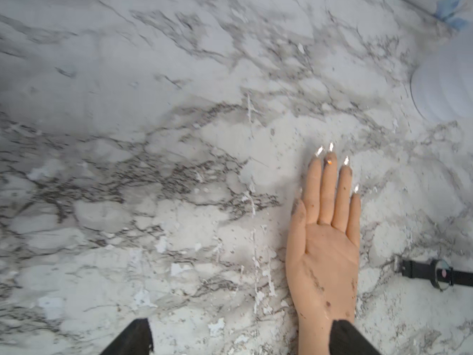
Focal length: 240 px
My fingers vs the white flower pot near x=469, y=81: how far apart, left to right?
11.9 inches right

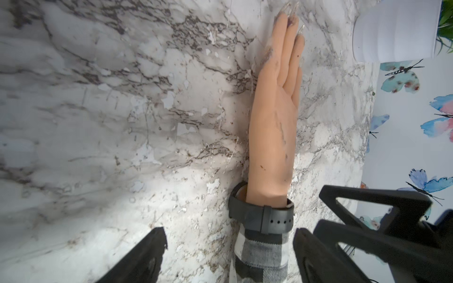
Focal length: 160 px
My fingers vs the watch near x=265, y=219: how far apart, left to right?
1.3 inches right

